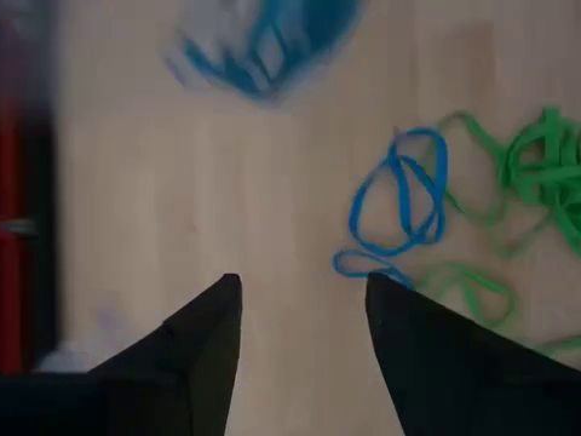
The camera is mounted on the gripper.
1. Tell me how far into the scene the spot at 569,93 sits, measured from the camera. [inches] Digits only.
8.7
2. How far from the camera would you say the spot at 93,61 is in inches? Digits only.
14.3
3. Is the spot at 409,222 more in the foreground than the spot at 242,91? Return a boolean.
true
4. Which one is less deep in the scene, the spot at 466,263 or the spot at 174,253?
spot at 466,263
5. So how far away from us is the spot at 446,360 in this picture in inches? Digits only.
2.7
6. how far the spot at 466,263 from the spot at 409,222
[inches] Digits only.
1.6
